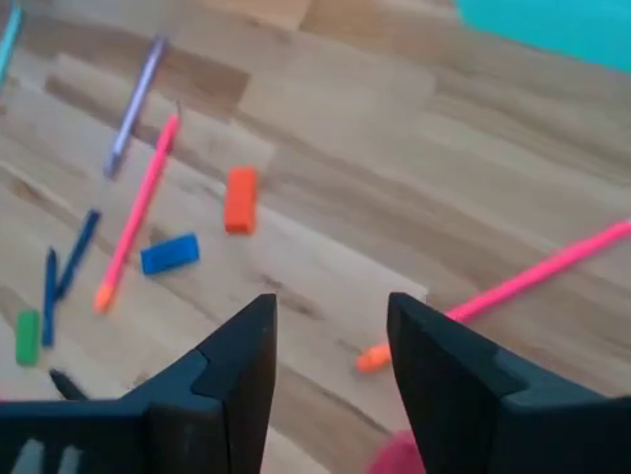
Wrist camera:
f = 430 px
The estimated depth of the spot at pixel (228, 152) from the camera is 334mm.
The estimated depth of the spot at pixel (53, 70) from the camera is 420mm.
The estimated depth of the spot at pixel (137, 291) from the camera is 343mm.
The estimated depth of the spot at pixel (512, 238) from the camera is 257mm.
